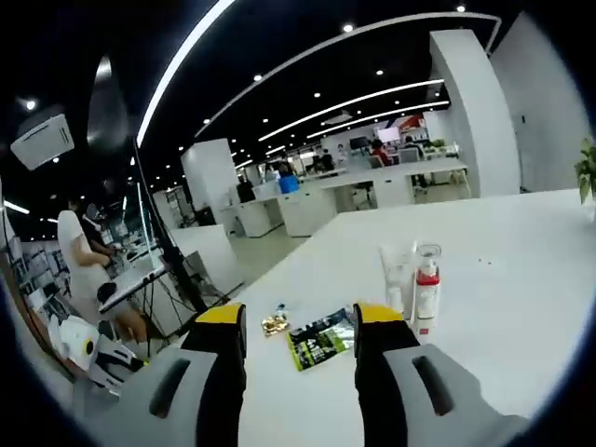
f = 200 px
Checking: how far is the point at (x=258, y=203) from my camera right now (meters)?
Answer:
3.785 meters
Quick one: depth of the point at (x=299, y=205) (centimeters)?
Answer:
299.5 centimeters
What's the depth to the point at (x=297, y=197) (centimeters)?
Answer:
296.3 centimeters
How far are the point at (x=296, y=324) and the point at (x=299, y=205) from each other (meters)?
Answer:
2.640 meters
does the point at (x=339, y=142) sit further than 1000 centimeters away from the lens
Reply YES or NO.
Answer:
NO
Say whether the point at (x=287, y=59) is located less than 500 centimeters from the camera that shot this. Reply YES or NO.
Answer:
YES
